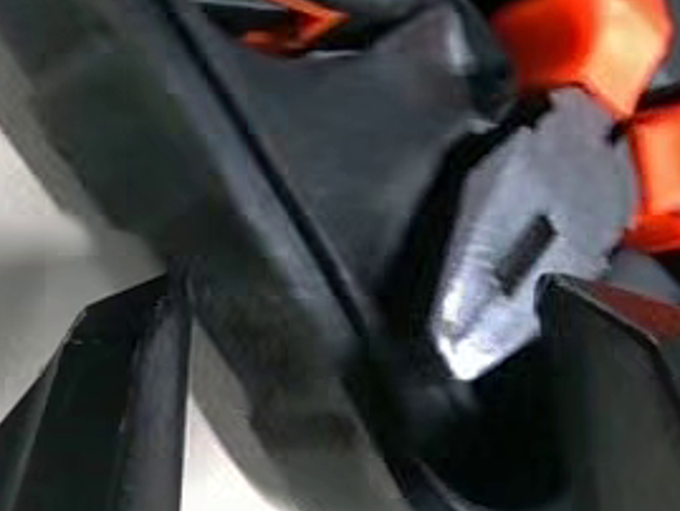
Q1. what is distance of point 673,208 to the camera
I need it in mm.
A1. From where the picture was taken, point 673,208 is about 143 mm away.

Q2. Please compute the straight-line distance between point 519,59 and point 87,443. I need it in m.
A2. The actual distance between point 519,59 and point 87,443 is close to 0.085 m.

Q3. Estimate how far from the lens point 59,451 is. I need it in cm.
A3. Looking through the camera, point 59,451 is about 7.8 cm away.

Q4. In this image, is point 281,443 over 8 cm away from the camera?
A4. Yes

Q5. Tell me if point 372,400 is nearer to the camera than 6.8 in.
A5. Yes

